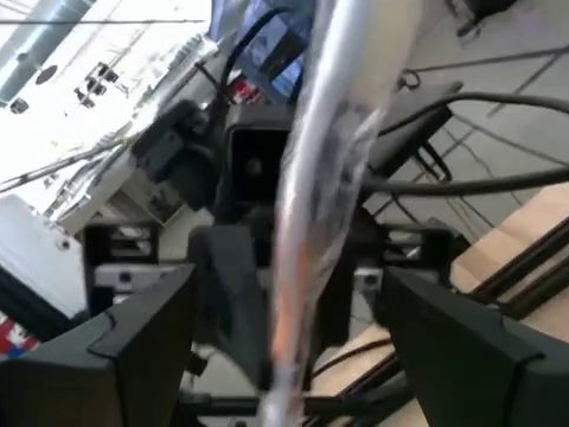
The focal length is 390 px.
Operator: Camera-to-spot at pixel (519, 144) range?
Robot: 2.31 m.
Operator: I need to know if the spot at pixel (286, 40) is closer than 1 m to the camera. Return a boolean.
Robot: True
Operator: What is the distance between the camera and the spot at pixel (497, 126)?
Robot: The camera is 2.62 m from the spot at pixel (497, 126).
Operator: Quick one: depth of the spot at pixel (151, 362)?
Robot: The spot at pixel (151, 362) sits about 0.07 m away.
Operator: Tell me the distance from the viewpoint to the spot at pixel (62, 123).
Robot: Approximately 3.53 m.
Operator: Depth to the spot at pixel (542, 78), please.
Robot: Maybe 2.66 m.
